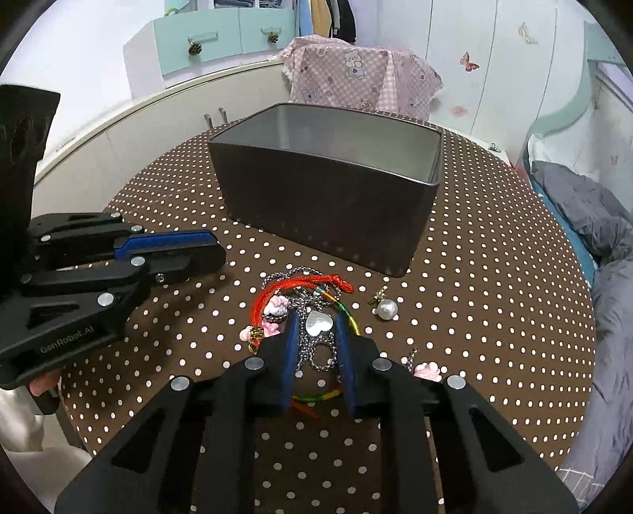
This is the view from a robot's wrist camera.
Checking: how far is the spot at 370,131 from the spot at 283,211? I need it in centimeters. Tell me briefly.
approx 7.7 cm
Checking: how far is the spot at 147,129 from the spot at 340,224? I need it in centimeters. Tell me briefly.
approx 73.7 cm
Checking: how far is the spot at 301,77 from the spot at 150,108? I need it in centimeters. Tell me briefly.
approx 67.0 cm
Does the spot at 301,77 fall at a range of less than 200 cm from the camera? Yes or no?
yes
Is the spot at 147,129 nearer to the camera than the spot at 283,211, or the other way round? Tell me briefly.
The nearer one is the spot at 283,211.
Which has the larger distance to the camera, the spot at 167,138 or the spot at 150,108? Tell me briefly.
The spot at 167,138, by depth.
